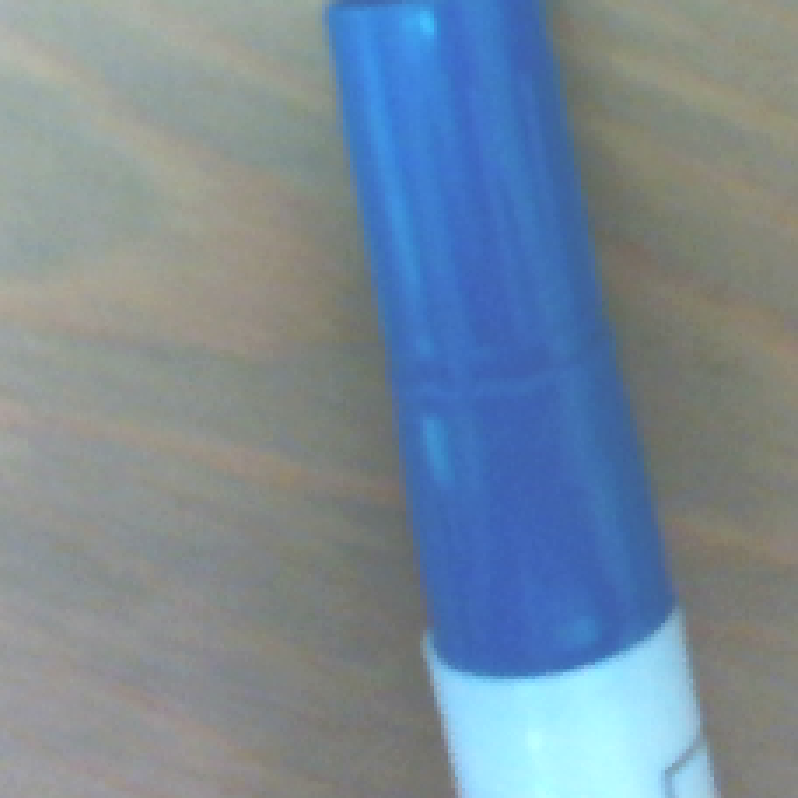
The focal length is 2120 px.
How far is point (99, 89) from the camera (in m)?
0.131
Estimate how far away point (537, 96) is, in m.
0.120
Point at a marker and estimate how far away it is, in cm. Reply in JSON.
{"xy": [558, 635], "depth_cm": 12.2}
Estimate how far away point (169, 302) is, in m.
0.133
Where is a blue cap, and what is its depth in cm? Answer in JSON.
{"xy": [526, 474], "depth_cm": 12.1}
